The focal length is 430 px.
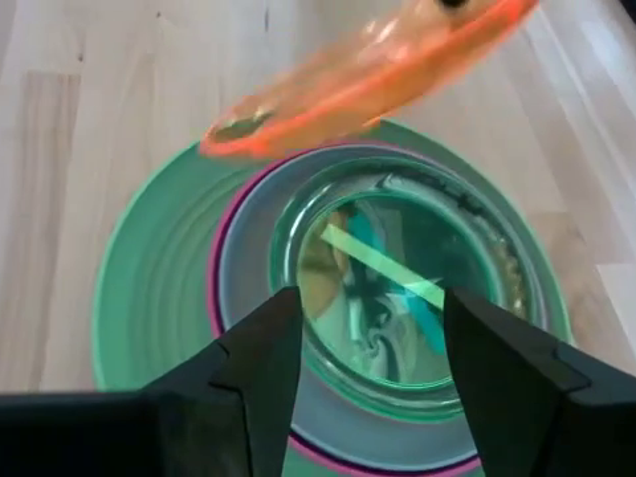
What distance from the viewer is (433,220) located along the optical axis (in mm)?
256

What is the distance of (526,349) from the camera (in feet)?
0.23

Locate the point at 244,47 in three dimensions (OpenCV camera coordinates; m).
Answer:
(-0.059, -0.155, 0.351)

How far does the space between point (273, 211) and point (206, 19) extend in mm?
223

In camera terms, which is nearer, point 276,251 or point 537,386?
point 537,386

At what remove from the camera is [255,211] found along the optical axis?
22.2 centimetres

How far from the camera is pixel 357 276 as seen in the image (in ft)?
0.74

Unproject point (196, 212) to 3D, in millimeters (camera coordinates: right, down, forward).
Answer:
(-65, -14, 236)

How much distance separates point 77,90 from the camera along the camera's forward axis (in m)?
0.30

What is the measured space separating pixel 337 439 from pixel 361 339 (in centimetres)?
4.6

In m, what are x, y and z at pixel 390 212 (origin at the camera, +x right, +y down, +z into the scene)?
(0.042, -0.015, 0.251)

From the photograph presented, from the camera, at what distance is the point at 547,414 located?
6.5 centimetres

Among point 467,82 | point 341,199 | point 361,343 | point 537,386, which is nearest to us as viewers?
point 537,386

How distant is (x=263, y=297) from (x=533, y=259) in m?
0.16

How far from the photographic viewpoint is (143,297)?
0.20 meters

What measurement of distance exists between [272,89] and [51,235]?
185 mm

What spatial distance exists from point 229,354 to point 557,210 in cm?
33.0

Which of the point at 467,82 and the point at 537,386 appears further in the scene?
the point at 467,82

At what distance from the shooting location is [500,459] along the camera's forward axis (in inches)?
3.19

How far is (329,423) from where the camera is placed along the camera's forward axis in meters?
0.18

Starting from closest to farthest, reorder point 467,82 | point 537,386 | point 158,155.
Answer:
point 537,386 < point 158,155 < point 467,82

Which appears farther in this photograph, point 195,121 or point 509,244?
point 195,121

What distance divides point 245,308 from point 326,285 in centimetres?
4.3
